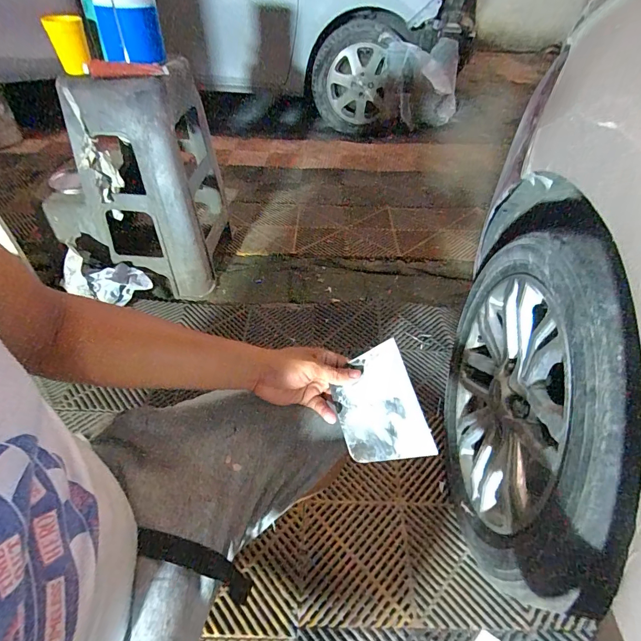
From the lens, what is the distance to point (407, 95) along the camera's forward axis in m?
2.06

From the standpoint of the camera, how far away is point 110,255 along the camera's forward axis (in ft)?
3.61

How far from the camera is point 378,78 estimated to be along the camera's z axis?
1964 mm

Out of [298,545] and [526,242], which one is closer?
[526,242]

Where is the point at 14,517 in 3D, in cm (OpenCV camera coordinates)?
(-20.2, 13.0, 25.6)

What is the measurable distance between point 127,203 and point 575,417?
1.06 metres

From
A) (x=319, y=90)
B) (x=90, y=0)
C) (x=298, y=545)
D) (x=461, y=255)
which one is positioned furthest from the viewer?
(x=319, y=90)

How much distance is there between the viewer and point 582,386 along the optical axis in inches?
15.91

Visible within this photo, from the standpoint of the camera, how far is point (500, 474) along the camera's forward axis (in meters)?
0.62

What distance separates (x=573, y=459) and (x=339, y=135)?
89.90 inches

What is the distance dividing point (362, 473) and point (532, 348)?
1.489 ft

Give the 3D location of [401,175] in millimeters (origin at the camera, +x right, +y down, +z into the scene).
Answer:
(397, -713, 1853)

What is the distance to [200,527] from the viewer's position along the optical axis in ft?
1.40

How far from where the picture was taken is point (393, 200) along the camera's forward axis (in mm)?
1685

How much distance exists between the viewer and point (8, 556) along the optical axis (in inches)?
9.73

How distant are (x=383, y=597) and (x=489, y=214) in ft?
2.36

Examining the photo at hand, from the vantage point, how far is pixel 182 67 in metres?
1.04

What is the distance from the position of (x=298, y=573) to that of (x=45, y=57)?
2.40 m

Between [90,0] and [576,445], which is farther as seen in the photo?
[90,0]

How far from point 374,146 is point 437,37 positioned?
23.41 inches

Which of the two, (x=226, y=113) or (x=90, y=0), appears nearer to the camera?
(x=90, y=0)

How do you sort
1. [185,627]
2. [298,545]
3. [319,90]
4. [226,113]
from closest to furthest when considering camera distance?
[185,627]
[298,545]
[319,90]
[226,113]

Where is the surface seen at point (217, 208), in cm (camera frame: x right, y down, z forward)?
(-38.3, -41.8, 140.7)
